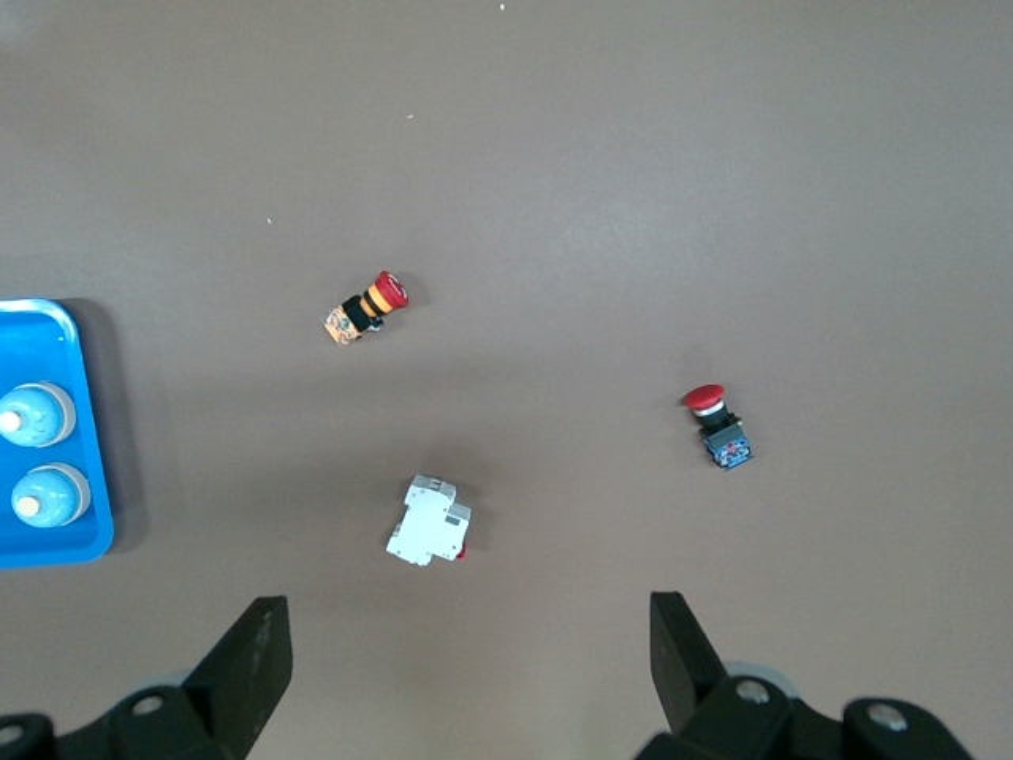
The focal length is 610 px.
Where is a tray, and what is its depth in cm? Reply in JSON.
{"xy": [65, 547], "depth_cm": 61.6}
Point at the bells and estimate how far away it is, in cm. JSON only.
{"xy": [32, 421], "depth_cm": 57.8}
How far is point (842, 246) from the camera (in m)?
0.578
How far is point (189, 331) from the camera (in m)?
0.604
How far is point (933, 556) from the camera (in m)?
0.624
